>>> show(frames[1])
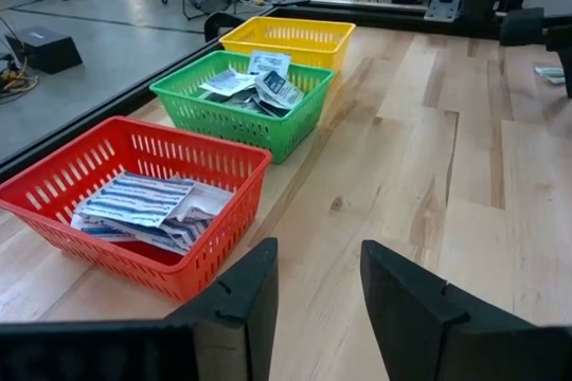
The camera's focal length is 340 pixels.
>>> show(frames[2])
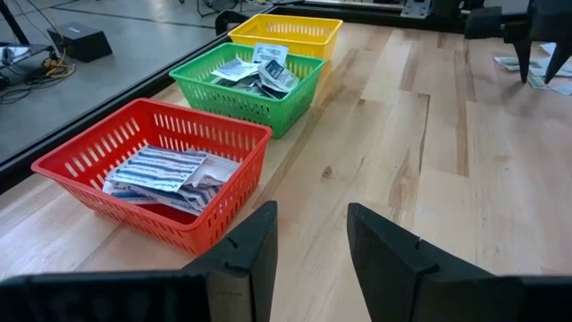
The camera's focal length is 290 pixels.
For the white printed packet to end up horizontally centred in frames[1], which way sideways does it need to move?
right
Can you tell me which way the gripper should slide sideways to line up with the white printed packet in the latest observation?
left
